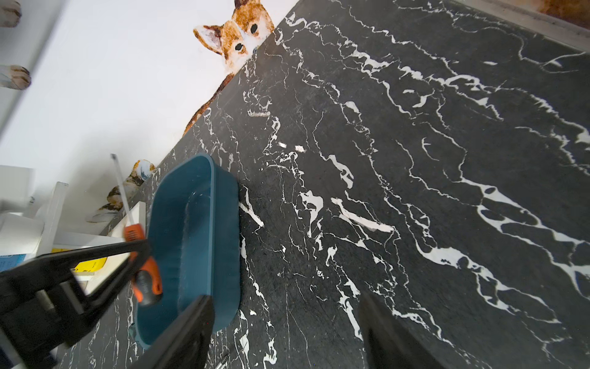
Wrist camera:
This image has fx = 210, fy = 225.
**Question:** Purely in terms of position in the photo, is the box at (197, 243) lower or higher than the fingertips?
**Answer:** In the photo, the box at (197, 243) appears higher than the fingertips.

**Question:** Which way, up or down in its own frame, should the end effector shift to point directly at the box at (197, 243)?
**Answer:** It's down.

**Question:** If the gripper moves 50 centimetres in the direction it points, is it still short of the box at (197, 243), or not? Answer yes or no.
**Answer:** no

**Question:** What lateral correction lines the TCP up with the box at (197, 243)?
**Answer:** I'd say 16.1 centimetres left.

